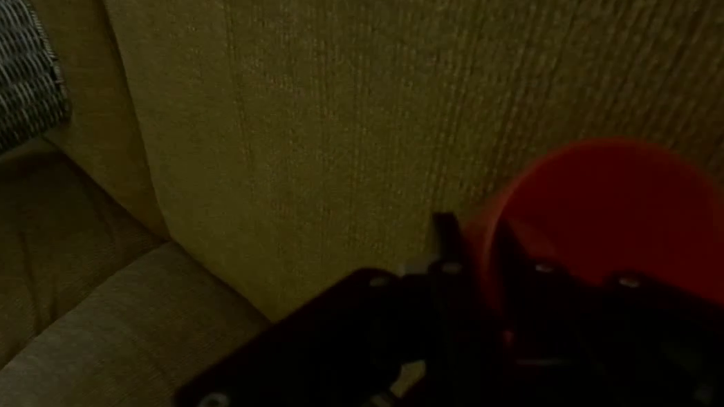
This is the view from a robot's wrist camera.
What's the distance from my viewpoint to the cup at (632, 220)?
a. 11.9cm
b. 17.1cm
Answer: b. 17.1cm
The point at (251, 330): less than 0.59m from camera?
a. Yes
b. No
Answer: a. Yes
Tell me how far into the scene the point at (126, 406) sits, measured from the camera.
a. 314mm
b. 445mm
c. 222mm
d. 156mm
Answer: b. 445mm
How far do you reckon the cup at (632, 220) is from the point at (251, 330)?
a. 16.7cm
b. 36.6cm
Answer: b. 36.6cm
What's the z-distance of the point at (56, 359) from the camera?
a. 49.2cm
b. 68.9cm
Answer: a. 49.2cm
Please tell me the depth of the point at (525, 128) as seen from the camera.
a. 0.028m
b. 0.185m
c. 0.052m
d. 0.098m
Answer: b. 0.185m
